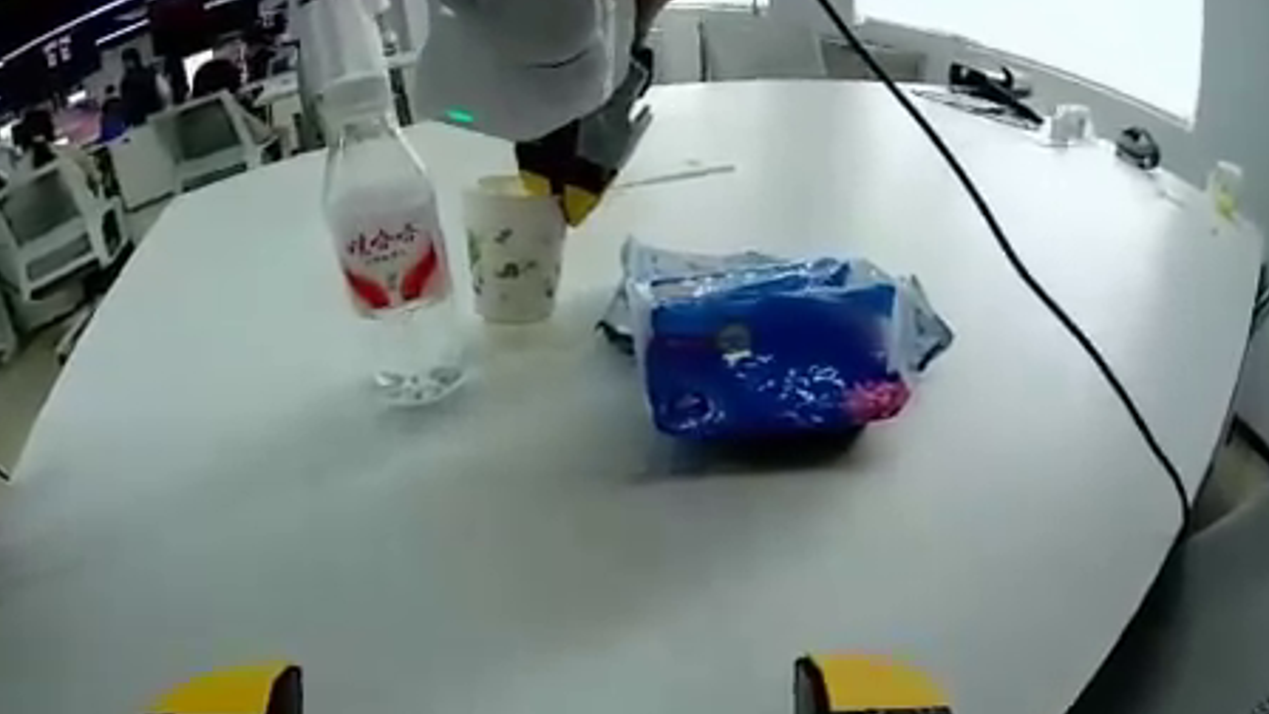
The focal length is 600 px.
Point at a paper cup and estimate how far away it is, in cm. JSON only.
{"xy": [514, 228], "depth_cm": 33.4}
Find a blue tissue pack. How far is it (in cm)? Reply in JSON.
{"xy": [760, 347], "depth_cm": 27.8}
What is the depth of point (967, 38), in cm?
175.9
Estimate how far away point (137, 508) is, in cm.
28.0
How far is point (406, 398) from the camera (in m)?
0.325
